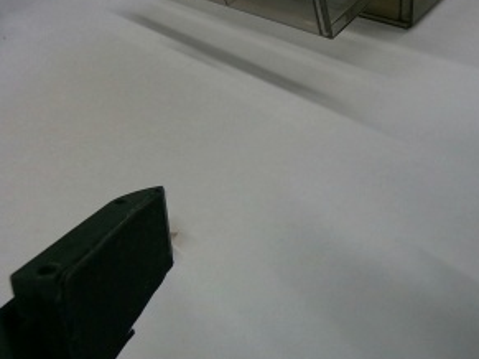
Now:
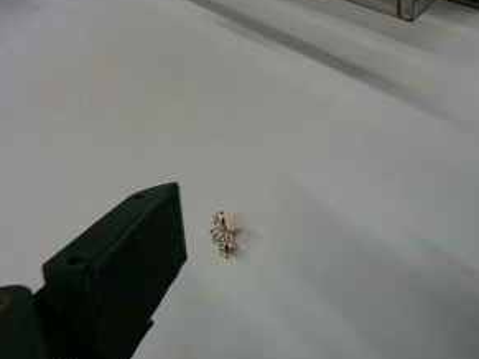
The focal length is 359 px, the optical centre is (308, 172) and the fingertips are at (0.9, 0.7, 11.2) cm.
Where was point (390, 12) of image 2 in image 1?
[314, 31]
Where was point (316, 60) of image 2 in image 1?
[259, 77]
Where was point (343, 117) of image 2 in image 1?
[279, 128]
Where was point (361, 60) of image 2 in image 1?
[298, 76]
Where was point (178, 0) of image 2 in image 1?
[137, 28]
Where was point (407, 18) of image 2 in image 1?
[327, 36]
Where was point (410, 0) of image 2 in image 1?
[329, 19]
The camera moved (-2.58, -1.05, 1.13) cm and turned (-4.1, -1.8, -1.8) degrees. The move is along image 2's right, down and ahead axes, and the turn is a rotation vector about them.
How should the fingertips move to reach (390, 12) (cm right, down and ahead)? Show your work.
Same point in image 1: (314, 31)
Lens distortion: small
Without the rotation = (314, 31) rotated by (4.1, 1.8, 1.8) degrees = (331, 1)
Parallax in x = 331 − 390 = -59 px
Pixels from centre = 331 − 308 = 23 px
Depth = (focal length × move right − pixels from centre × move ahead) / parallax = (359 × (-2.58) − 23 × 1.13) / (-59) = (-926.22 − 25.99) / (-59) = -952.21 / (-59) = 16.1 cm
Right of the camera = (x − centre x) × depth / focal length = (390 − 308) × 16.1 / 359 = 3.7 cm
Down from the camera = (y − centre y) × depth / focal length = (12 − 172) × 16.1 / 359 = -7.2 cm
From the fingertips = (right, down, depth) − fingertips = (3.7, -7.2, 16.1) − (0.9, 0.7, 11.2) = (2.8, -7.9, 4.9) cm
Between the fingers? no
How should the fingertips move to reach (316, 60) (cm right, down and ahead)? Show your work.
Same point in image 1: (259, 77)
Lens distortion: small
Without the rotation = (259, 77) rotated by (4.1, 1.8, 1.8) degrees = (273, 48)
Parallax in x = 273 − 316 = -43 px
Pixels from centre = 273 − 308 = -35 px
Depth = (focal length × move right − pixels from centre × move ahead) / parallax = (359 × (-2.58) − (-35) × 1.13) / (-43) = (-926.22 − (-39.55)) / (-43) = -886.67 / (-43) = 20.6 cm
Right of the camera = (x − centre x) × depth / focal length = (316 − 308) × 20.6 / 359 = 0.5 cm
Down from the camera = (y − centre y) × depth / focal length = (60 − 172) × 20.6 / 359 = -6.4 cm
From the fingertips = (right, down, depth) − fingertips = (0.5, -6.4, 20.6) − (0.9, 0.7, 11.2) = (-0.4, -7.1, 9.4) cm
Between the fingers? no
